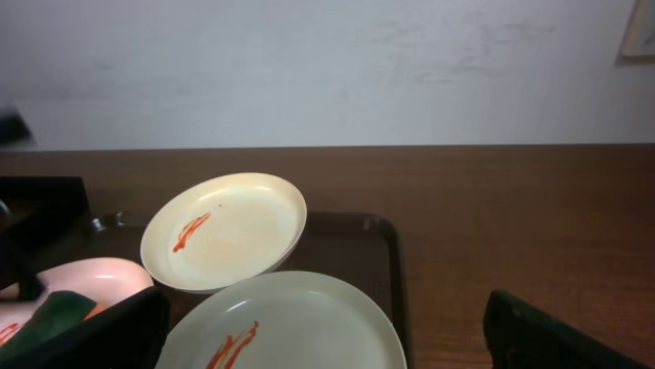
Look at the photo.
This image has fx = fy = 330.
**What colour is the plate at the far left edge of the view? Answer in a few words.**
Pale pink

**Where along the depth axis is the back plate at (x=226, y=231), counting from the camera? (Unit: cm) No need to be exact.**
~40 cm.

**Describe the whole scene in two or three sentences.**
A dark tray sits on a brown wooden table against a pale wall, with light-coloured plates on and around it. Two of the plates are whitish with red-orange streaks, and a pinkish one at the left has a dark green item on it. Black gripper fingers show at the bottom edges of the view.

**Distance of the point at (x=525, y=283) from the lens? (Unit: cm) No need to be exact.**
~31 cm.

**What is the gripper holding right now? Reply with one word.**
Nothing

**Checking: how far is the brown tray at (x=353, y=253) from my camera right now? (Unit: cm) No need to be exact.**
~36 cm.

